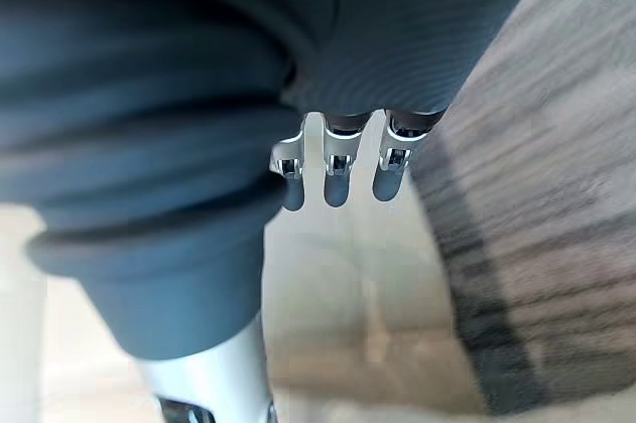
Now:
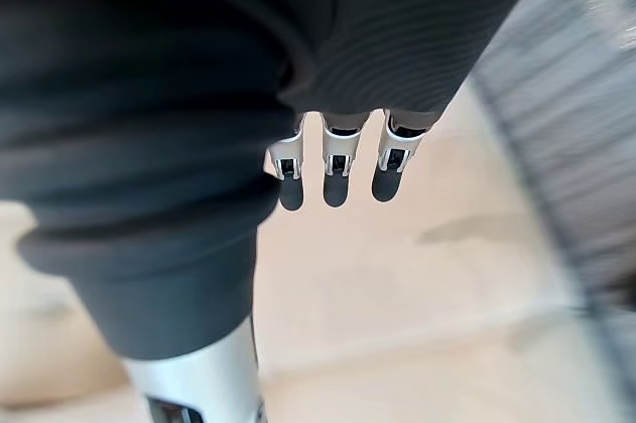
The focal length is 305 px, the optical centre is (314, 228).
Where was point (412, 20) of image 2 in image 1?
on the gripper
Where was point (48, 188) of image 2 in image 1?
on the gripper
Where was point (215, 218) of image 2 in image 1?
on the gripper
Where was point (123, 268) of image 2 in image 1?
on the gripper
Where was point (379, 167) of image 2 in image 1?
on the gripper
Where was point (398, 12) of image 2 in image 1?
on the gripper
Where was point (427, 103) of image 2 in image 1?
on the gripper
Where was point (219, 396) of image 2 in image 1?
on the gripper
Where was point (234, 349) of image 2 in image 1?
on the gripper
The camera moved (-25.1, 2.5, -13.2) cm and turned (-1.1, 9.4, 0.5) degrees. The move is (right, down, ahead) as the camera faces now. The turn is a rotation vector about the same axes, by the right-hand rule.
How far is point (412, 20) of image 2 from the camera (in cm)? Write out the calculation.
Same point in image 1: it moves with the camera, so can't triangulate
Depth by eye ≈ 6.2 cm
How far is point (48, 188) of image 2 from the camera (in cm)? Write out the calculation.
Same point in image 1: it moves with the camera, so can't triangulate
Depth by eye ≈ 4.7 cm
